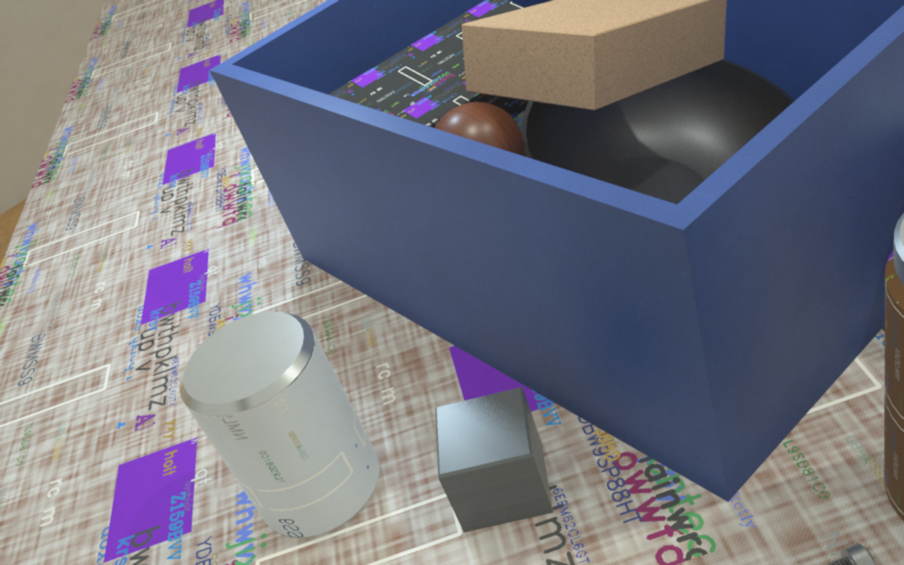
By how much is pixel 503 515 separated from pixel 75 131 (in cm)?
84.3

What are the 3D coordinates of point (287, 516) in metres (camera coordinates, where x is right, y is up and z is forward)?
(-0.089, -0.126, 0.485)

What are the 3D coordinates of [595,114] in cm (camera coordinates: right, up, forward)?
(10.3, 12.1, 64.7)

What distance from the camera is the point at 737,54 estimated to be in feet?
2.127

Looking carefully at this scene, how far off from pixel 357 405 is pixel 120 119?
66.4 cm

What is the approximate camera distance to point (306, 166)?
0.593m

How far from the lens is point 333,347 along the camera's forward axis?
2.050 feet

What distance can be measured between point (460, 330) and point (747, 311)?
0.698 ft

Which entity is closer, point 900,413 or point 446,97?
point 900,413

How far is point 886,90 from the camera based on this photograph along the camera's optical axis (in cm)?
41.1

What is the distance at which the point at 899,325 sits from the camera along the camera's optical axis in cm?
33.7

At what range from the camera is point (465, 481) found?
0.447 m

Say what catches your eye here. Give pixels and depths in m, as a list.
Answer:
- can [282,423]: 0.445 m

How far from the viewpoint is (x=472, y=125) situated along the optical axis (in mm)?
539

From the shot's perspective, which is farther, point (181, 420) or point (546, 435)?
point (181, 420)

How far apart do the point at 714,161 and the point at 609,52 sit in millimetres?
179

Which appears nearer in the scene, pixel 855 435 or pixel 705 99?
pixel 855 435

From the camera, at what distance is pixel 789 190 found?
1.257ft
